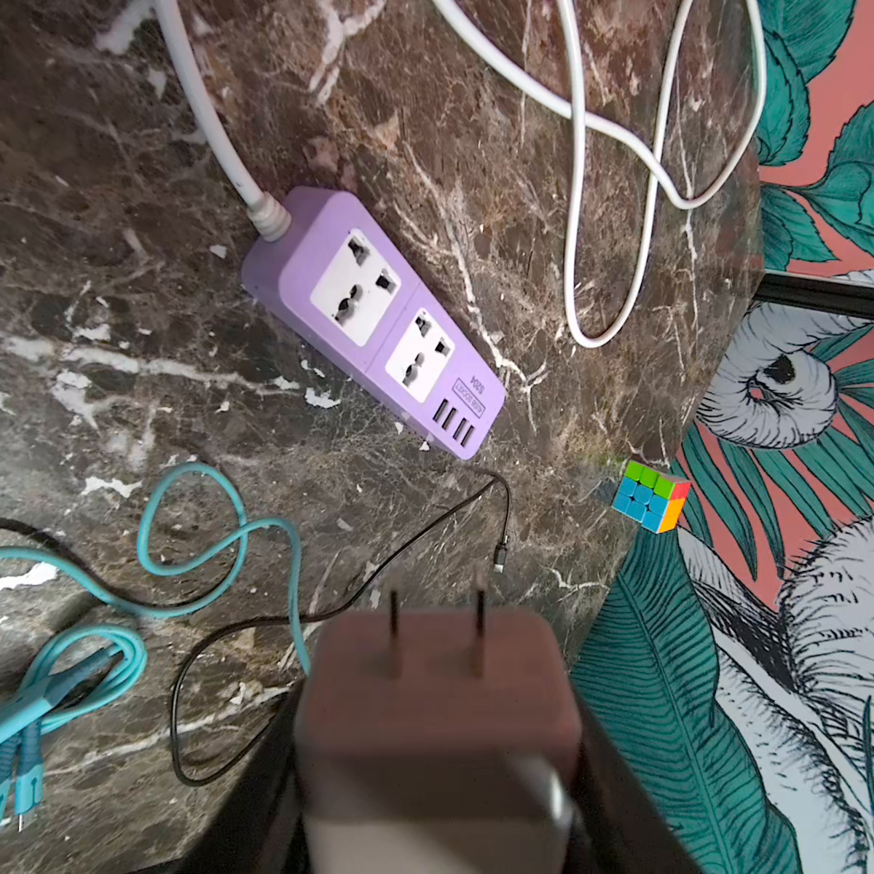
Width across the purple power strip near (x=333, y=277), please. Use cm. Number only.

5.2

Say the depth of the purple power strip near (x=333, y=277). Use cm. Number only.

19.3

